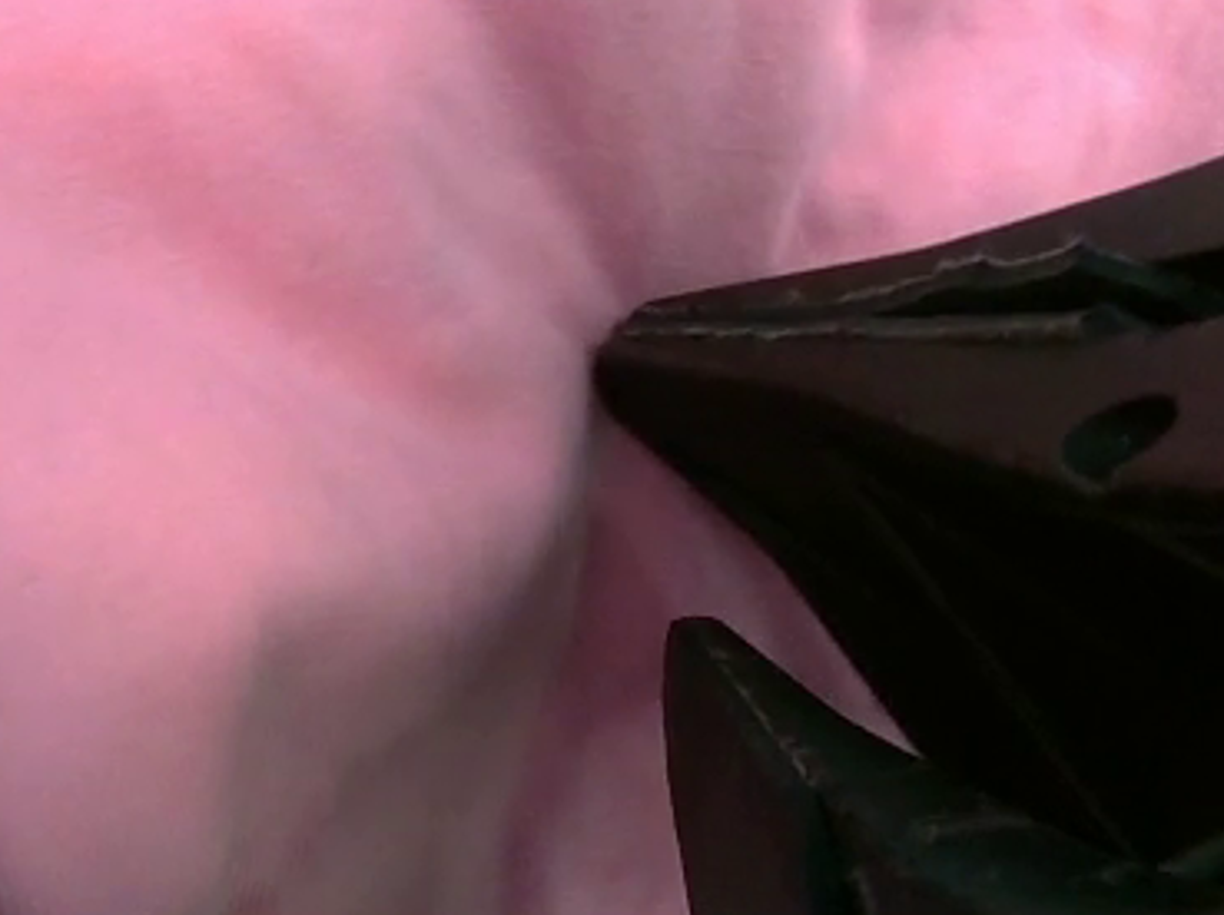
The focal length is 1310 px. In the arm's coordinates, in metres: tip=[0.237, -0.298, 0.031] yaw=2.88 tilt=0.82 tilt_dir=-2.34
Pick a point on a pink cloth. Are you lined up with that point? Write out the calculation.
Pink cloth: pixel (41, 220)
Going straight down, the gripper lands at: (409, 646)
Gap right in the image ≈ -0.041 m
Gap up in the image ≈ 0.047 m
Image right, in the arm's axes = (cos(yaw), sin(yaw)) = (cos(2.88), sin(2.88)) = (-0.966, 0.259)
Image up, in the arm's axes = (-sin(yaw), cos(yaw)) = (-0.259, -0.966)
Move = gap right × image right + gap up × image up = -0.041 × (-0.966, 0.259) + 0.047 × (-0.259, -0.966) = (0.027, -0.056) m
New position = tip + move = (0.237, -0.298) + (0.027, -0.056) = (0.264, -0.354) m
Distance to move = √(0.027² + (-0.056)²) = 0.062 m
Lined up (within 0.02 m)? 0.062 ≥ 0.02, so no
